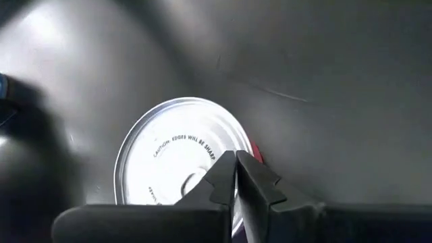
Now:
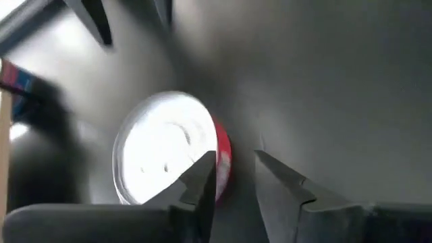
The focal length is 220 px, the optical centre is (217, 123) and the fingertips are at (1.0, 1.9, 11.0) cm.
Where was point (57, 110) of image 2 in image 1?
[40, 116]
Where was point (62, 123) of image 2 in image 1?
[48, 130]
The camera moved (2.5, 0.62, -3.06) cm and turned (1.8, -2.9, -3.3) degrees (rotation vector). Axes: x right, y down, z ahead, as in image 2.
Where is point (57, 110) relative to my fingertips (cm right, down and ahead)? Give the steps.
Match in image 1: (40, 116)
Lens distortion: small
With the camera's turn undone = (40, 116) rotated by (-1.8, 2.9, 3.3) degrees = (58, 114)
Shift in y = 114 - 110 = 4 px, too small to triangulate
Depth by eye ≈ 27.0 cm
Right of the camera ≈ -20.0 cm
Down from the camera ≈ -1.6 cm
Offset = (right, down, depth) - fingertips = (-20.0, -1.6, 27.0) - (1.0, 1.9, 11.0) = (-21.0, -3.5, 16.0) cm
Between the fingers? no
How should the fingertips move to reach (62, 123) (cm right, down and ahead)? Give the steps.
Match in image 1: (48, 130)
Lens distortion: small
With the camera's turn undone = (48, 130) rotated by (-1.8, 2.9, 3.3) degrees = (65, 127)
Shift in y = 127 - 123 = 4 px, too small to triangulate
Depth by eye ≈ 25.8 cm
Right of the camera ≈ -18.5 cm
Down from the camera ≈ 0.0 cm
Offset = (right, down, depth) - fingertips = (-18.5, 0.0, 25.8) - (1.0, 1.9, 11.0) = (-19.5, -1.9, 14.8) cm
Between the fingers? no
